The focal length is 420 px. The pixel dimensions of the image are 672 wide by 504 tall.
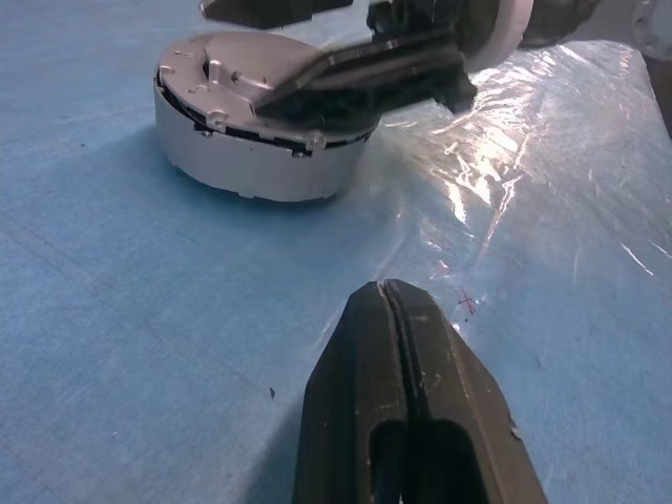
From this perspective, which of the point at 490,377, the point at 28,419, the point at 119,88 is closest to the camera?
the point at 490,377

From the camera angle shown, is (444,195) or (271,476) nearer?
(271,476)

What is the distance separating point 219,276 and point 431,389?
97 mm

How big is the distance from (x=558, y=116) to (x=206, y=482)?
38.9 cm

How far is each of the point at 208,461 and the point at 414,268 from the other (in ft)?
0.347

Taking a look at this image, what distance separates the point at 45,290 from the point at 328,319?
87mm

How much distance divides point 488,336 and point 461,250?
1.83 inches

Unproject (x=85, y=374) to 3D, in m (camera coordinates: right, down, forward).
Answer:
(-0.066, 0.031, 0.109)

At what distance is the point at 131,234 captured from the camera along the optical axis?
14.5 centimetres

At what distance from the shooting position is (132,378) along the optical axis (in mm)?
111

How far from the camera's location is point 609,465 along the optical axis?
13.0 cm

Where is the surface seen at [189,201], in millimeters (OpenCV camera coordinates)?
(-58, -22, 163)

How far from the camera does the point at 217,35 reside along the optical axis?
171 millimetres

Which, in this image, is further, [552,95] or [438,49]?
[552,95]

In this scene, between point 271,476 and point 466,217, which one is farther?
point 466,217

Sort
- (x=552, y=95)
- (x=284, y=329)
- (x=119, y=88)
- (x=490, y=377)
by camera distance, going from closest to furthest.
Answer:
(x=490, y=377) < (x=284, y=329) < (x=119, y=88) < (x=552, y=95)

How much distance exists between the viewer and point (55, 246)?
0.439 feet

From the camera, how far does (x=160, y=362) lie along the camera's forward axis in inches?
4.57

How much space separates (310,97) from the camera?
139mm

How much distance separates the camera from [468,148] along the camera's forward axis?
0.867 feet

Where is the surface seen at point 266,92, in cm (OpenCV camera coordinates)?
(-2.4, -5.7, 14.5)

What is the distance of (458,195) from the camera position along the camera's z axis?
22.2cm
